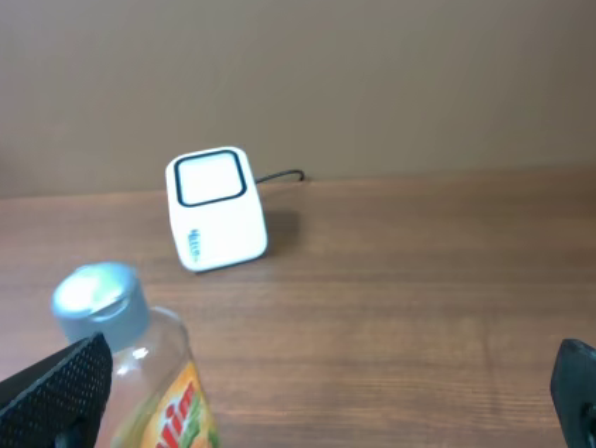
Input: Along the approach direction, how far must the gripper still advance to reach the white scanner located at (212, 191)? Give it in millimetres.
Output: 357
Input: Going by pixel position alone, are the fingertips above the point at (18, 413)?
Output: yes
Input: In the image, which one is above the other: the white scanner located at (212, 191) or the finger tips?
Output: the white scanner located at (212, 191)
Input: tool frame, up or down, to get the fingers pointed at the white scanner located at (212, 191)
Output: down
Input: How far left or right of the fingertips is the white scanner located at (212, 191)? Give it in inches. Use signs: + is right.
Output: -4.9
